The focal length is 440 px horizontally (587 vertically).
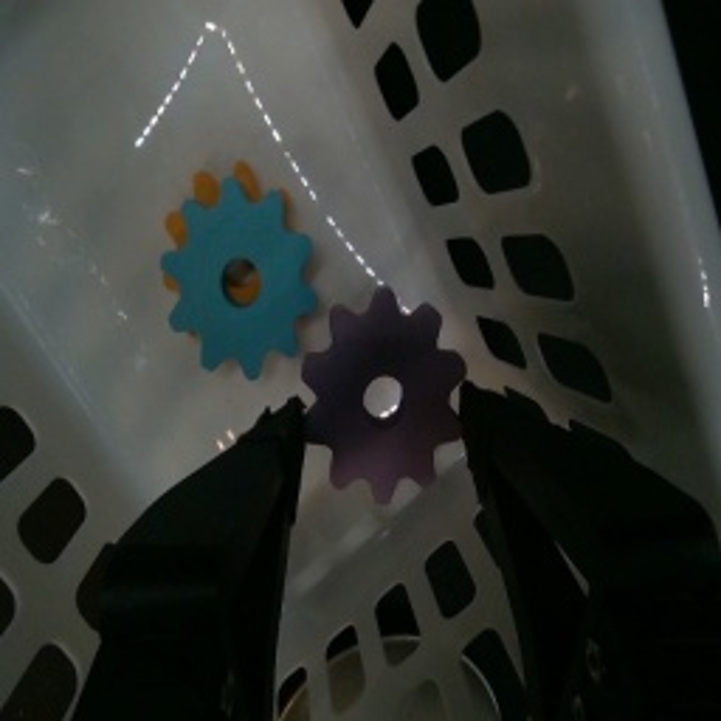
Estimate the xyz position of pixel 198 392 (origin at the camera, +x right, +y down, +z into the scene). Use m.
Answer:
(-0.069, 0.010, 0.188)

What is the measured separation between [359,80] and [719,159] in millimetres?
169

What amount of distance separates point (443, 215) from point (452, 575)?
0.123 m

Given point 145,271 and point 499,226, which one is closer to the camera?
point 499,226

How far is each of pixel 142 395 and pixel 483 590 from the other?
15.3 centimetres

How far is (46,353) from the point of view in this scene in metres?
0.177

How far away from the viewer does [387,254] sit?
18.6cm

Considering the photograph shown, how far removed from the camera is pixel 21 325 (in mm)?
173

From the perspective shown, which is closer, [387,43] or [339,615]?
[387,43]

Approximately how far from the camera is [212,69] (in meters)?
0.166

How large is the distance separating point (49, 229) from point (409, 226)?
0.467 ft

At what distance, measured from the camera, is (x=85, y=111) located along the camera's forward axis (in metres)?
0.164

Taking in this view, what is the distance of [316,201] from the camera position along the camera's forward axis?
0.587 feet

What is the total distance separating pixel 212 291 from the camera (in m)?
0.170

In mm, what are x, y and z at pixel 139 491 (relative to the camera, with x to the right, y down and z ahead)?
(-96, 42, 192)

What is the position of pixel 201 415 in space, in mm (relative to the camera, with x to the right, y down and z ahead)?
(-68, 17, 190)

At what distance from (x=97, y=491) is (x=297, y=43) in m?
0.155

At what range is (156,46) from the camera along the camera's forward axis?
0.531ft

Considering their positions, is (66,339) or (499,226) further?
(66,339)

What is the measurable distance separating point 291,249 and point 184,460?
85 mm

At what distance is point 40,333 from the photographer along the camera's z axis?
17.6 centimetres
